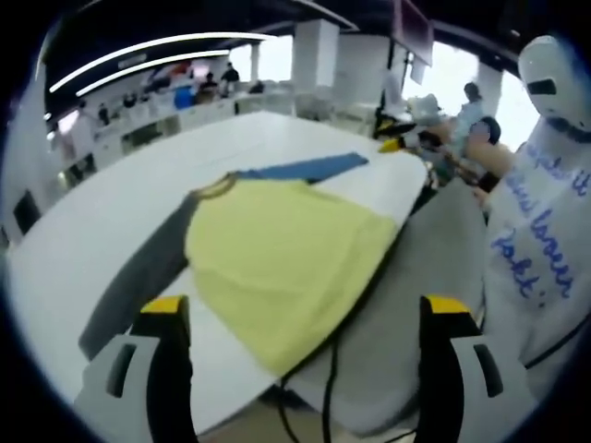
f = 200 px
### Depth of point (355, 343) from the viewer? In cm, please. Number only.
21.6

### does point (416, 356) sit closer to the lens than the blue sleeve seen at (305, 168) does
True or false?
true

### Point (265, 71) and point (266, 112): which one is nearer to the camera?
point (266, 112)

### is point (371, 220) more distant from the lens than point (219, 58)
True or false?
false

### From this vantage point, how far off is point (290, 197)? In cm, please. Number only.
45.4

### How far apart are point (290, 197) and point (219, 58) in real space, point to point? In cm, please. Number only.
643.4

